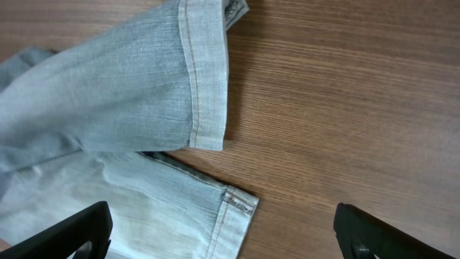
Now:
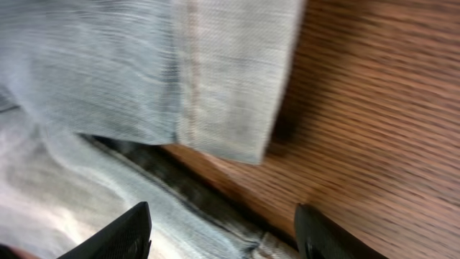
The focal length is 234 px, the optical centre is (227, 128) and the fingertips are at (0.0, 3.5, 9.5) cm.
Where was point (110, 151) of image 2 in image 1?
[154, 159]
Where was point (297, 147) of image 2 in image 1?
[240, 143]
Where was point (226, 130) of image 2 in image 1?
[209, 134]
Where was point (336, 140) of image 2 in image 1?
[253, 136]
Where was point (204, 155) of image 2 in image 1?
[199, 154]
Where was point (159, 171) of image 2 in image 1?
[178, 165]
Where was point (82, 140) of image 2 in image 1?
[139, 157]
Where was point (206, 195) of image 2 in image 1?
[201, 174]
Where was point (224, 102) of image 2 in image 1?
[208, 124]
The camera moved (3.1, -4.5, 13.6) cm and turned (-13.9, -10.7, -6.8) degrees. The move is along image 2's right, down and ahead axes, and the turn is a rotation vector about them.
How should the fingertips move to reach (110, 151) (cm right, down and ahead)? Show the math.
Match in image 1: (154, 159)
Lens distortion: small
With the camera's turn undone = (154, 159) rotated by (13.9, 10.7, 6.8) degrees = (200, 96)
Parallax in x = 200 − 110 = 90 px
Pixels from centre = 200 − 227 = -27 px
Depth = (focal length × move right − pixels from centre × move ahead) ÷ parallax = (234 × 3.1 − (-27) × 13.6) ÷ 90 = (725.4 − (-367.2)) ÷ 90 = 1092.6 ÷ 90 = 12.1 cm
Right of the camera = (x − centre x) × depth ÷ focal length = (110 − 227) × 12.1 ÷ 234 = -6.0 cm
Down from the camera = (y − centre y) × depth ÷ focal length = (151 − 128) × 12.1 ÷ 234 = 1.2 cm
Offset = (right, down, depth) − fingertips = (-6.0, 1.2, 12.1) − (0.0, 3.5, 9.5) = (-6.0, -2.3, 2.6) cm
Between the fingers? no
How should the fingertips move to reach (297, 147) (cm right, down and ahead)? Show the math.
Match in image 1: (240, 143)
Lens distortion: small
With the camera's turn undone = (240, 143) rotated by (13.9, 10.7, 6.8) degrees = (287, 90)
Parallax in y = 90 − 147 = -57 px
Pixels from centre = 90 − 128 = -38 px
Depth = (focal length × move down − pixels from centre × move ahead) ÷ parallax = (234 × (-4.5) − (-38) × 13.6) ÷ (-57) = (-1053 − (-516.8)) ÷ (-57) = -536.2 ÷ (-57) = 9.4 cm
Right of the camera = (x − centre x) × depth ÷ focal length = (297 − 227) × 9.4 ÷ 234 = 2.8 cm
Down from the camera = (y − centre y) × depth ÷ focal length = (147 − 128) × 9.4 ÷ 234 = 0.8 cm
Offset = (right, down, depth) − fingertips = (2.8, 0.8, 9.4) − (0.0, 3.5, 9.5) = (2.8, -2.7, -0.1) cm
Between the fingers? no
